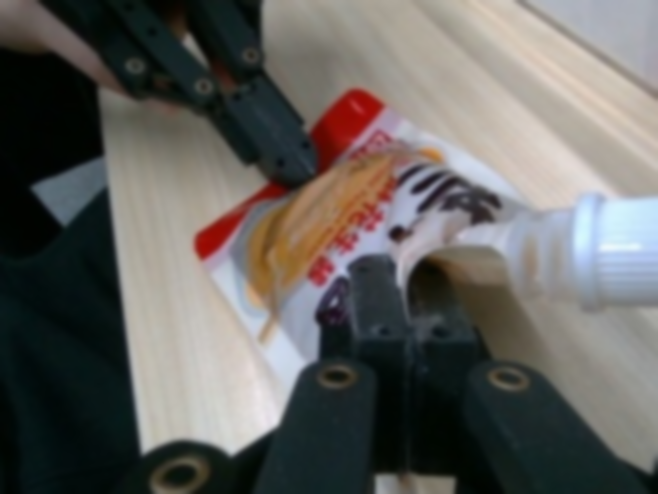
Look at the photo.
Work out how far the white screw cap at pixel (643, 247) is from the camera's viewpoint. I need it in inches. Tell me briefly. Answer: About 3.3in.
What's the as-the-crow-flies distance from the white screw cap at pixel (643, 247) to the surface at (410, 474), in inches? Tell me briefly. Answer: Just about 2.2in.
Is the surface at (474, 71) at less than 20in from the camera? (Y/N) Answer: Y
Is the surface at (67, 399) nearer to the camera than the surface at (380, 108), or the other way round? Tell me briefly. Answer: I'd say the surface at (380, 108).
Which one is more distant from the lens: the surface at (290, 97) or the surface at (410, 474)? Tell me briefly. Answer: It's the surface at (290, 97).
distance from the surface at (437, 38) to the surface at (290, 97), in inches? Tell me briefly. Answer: They're about 2.8in apart.
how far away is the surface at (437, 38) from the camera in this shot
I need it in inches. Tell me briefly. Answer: It's about 8.6in away.
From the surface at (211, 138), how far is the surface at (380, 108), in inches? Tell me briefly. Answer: Close to 3.6in.
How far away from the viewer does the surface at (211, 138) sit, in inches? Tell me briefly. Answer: It's 9.6in away.
